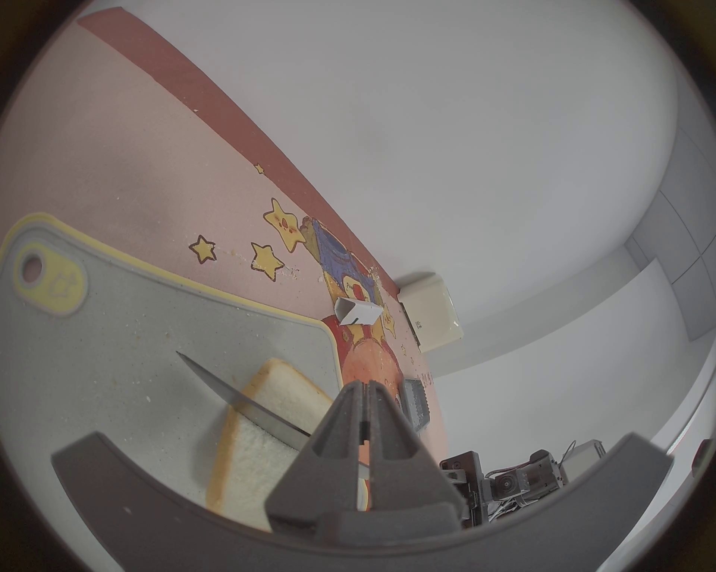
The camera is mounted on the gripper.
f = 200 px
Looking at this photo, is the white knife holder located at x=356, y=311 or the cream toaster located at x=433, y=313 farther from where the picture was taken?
the cream toaster
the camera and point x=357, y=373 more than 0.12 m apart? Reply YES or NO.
YES
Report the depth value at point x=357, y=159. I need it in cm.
31.5 cm
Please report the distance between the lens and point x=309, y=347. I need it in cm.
17.0 cm
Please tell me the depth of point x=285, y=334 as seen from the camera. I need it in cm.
15.1 cm
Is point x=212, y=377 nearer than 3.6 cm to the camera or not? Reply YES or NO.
NO
